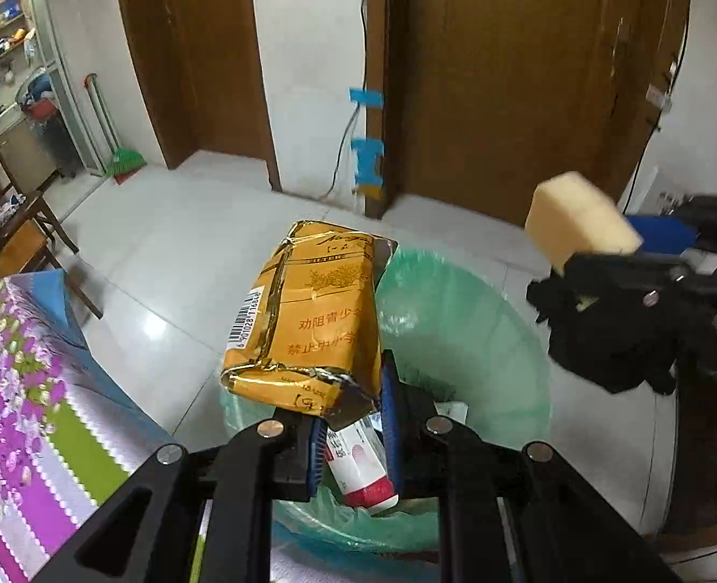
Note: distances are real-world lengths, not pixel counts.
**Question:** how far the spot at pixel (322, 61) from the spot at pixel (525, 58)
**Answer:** 73.7 cm

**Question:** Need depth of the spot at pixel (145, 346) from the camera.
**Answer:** 108.2 cm

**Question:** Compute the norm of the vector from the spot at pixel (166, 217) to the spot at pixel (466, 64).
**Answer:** 158.5 cm

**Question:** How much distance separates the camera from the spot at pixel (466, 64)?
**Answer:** 96.3 cm

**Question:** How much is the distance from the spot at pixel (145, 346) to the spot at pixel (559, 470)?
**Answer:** 135.5 cm

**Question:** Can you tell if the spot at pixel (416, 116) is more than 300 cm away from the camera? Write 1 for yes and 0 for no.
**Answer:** 0

